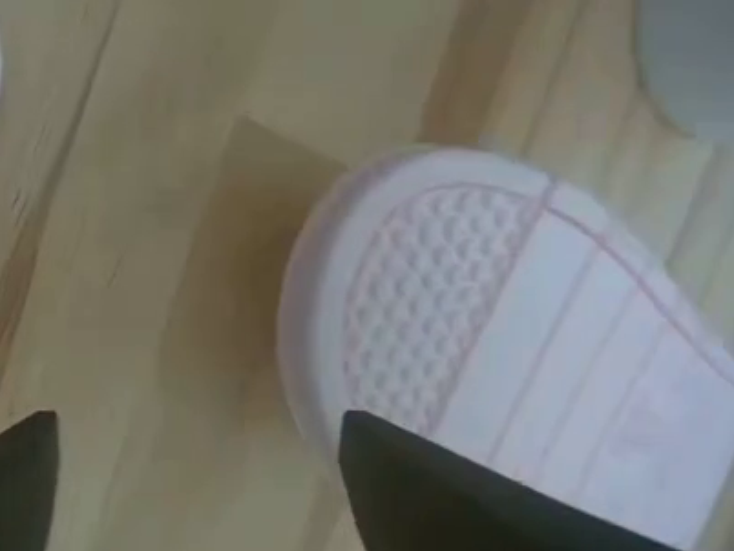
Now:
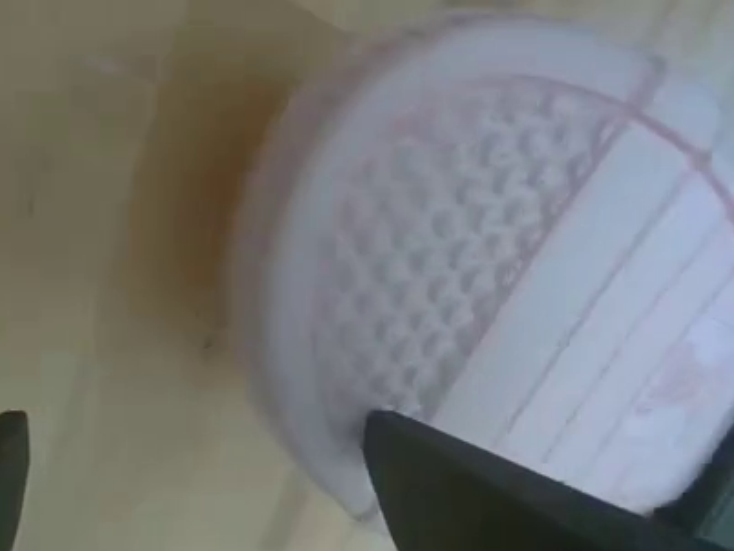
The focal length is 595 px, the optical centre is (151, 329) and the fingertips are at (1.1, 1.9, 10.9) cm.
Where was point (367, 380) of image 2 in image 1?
[386, 396]
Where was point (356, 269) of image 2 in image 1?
[371, 310]
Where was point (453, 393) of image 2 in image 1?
[449, 410]
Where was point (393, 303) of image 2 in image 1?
[399, 336]
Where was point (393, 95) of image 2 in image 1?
[384, 195]
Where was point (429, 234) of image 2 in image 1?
[419, 285]
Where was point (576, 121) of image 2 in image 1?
[507, 210]
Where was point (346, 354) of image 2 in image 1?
[369, 374]
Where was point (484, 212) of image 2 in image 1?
[455, 270]
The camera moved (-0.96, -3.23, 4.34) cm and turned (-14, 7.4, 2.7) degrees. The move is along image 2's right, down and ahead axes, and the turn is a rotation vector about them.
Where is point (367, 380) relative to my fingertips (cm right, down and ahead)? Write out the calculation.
Same point in image 1: (386, 396)
Lens distortion: small
Corrected for the turn = (386, 396) rotated by (14, -7.4, -2.7) degrees = (301, 241)
Shift in y = 241 - 380 = -139 px
Pixels from centre = 241 - 329 = -88 px
Depth = (focal length * move down - pixels from centre * move ahead) / shift = (595 * (-3.23) - (-88) * 4.34) / (-139) = (-1921.85 - (-381.92)) / (-139) = -1539.93 / (-139) = 11.1 cm
Right of the camera = (x - centre x) * depth / focal length = (367 - 151) * 11.1 / 595 = 4.0 cm
Down from the camera = (y - centre y) * depth / focal length = (380 - 329) * 11.1 / 595 = 1.0 cm
Offset = (right, down, depth) - fingertips = (4.0, 1.0, 11.1) - (1.1, 1.9, 10.9) = (2.9, -0.9, 0.2) cm
Would closing now pinch that exact spot? maybe
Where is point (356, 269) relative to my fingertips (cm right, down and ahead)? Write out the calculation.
Same point in image 1: (371, 310)
Lens distortion: small
Corrected for the turn = (371, 310) rotated by (14, -7.4, -2.7) degrees = (289, 155)
Shift in y = 155 - 269 = -114 px
Pixels from centre = 155 - 329 = -174 px
Depth = (focal length * move down - pixels from centre * move ahead) / shift = (595 * (-3.23) - (-174) * 4.34) / (-114) = (-1921.85 - (-755.16)) / (-114) = -1166.69 / (-114) = 10.2 cm
Right of the camera = (x - centre x) * depth / focal length = (356 - 151) * 10.2 / 595 = 3.5 cm
Down from the camera = (y - centre y) * depth / focal length = (269 - 329) * 10.2 / 595 = -1.0 cm
Offset = (right, down, depth) - fingertips = (3.5, -1.0, 10.2) - (1.1, 1.9, 10.9) = (2.4, -2.9, -0.7) cm
Would closing now pinch that exact spot? no
